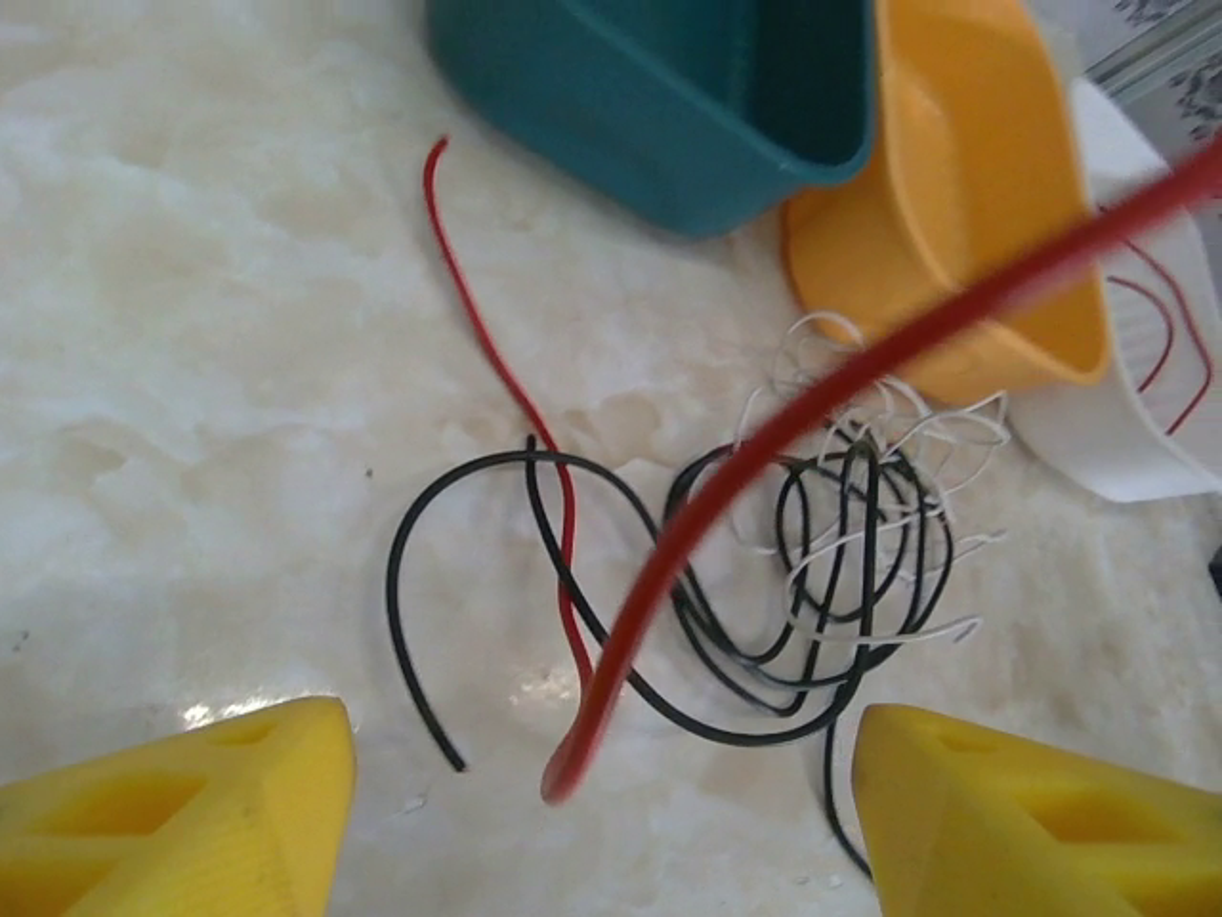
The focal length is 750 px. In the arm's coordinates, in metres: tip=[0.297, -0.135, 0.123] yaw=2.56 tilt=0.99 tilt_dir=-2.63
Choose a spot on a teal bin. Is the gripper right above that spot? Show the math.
Teal bin: at (697, 109)
Going straight down, the gripper lands at: (335, 749)
Error right in the image ≈ 0.059 m
Error up in the image ≈ 0.174 m
Image right, in the arm's axes = (cos(yaw), sin(yaw)) = (cos(2.56), sin(2.56)) = (-0.836, 0.549)
Image up, in the arm's axes = (-sin(yaw), cos(yaw)) = (-0.549, -0.836)
Move = error right · image right + error up · image up = 0.059 · (-0.836, 0.549) + 0.174 · (-0.549, -0.836) = (-0.145, -0.113) m
Target = tip + move = (0.297, -0.135) + (-0.145, -0.113) = (0.152, -0.248) m
Distance to move = √((-0.145)² + (-0.113)²) = 0.184 m
Lined up (within 0.02 m)? 0.184 ≥ 0.02, so no
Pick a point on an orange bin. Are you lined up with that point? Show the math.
Orange bin: at (969, 180)
Going straight down, the gripper lands at: (335, 749)
Error right in the image ≈ 0.313 m
Error up in the image ≈ 0.314 m
Image right, in the arm's axes = (cos(yaw), sin(yaw)) = (cos(2.56), sin(2.56)) = (-0.836, 0.549)
Image up, in the arm's axes = (-sin(yaw), cos(yaw)) = (-0.549, -0.836)
Move = error right · image right + error up · image up = 0.313 · (-0.836, 0.549) + 0.314 · (-0.549, -0.836) = (-0.434, -0.091) m
Target = tip + move = (0.297, -0.135) + (-0.434, -0.091) = (-0.137, -0.226) m
Distance to move = √((-0.434)² + (-0.091)²) = 0.443 m
Lined up (within 0.02 m)? 0.443 ≥ 0.02, so no
